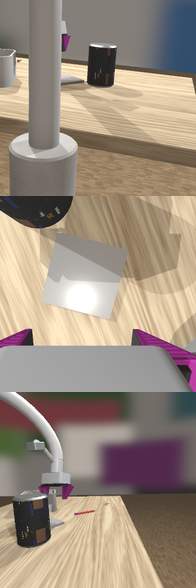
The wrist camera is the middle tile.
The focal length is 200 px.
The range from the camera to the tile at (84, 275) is 0.211 meters.
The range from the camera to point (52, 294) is 0.212 meters.
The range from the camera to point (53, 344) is 0.226 meters.
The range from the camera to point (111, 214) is 0.212 meters.
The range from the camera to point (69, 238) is 0.206 meters.
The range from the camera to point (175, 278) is 0.221 meters.
